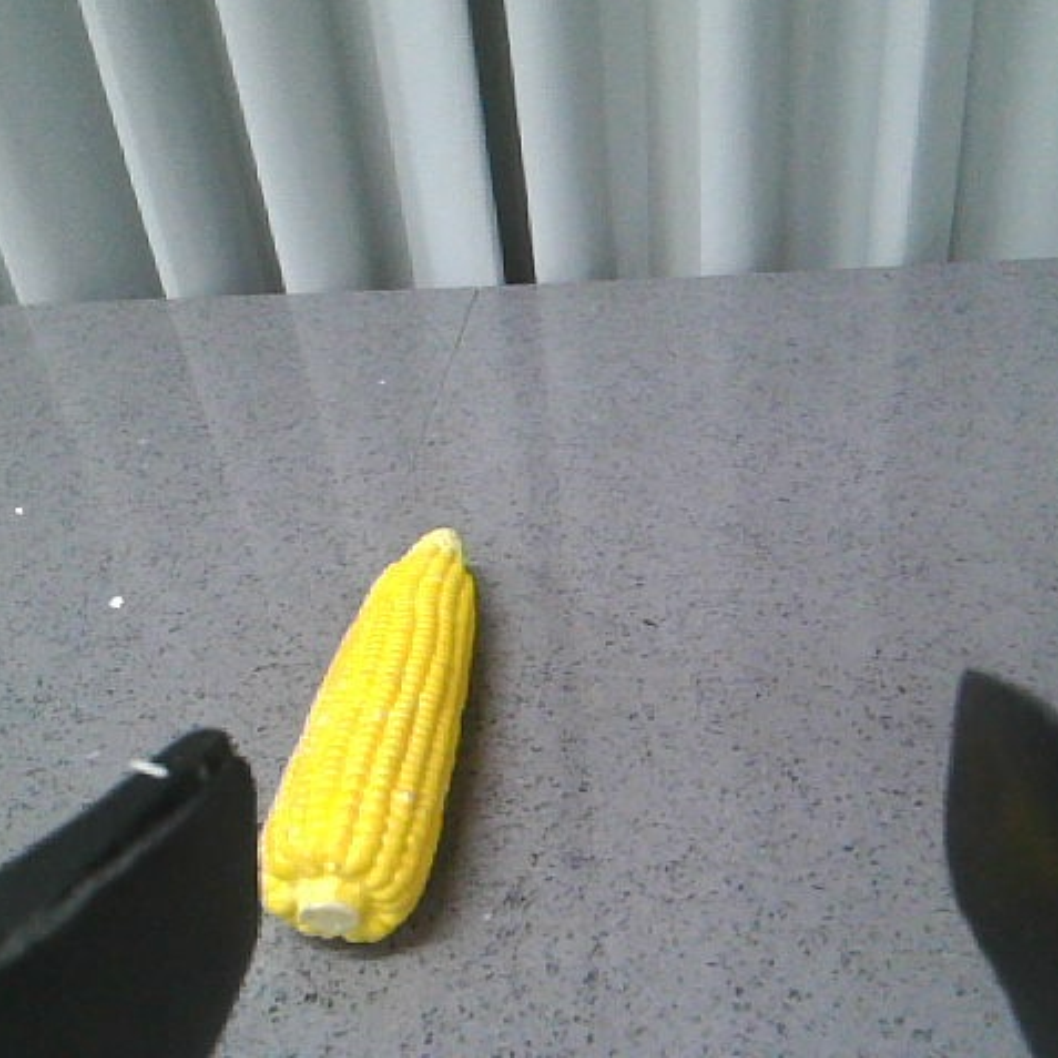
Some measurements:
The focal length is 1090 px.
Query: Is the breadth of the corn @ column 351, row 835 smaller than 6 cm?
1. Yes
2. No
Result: 1
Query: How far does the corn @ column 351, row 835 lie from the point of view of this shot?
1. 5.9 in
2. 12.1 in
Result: 2
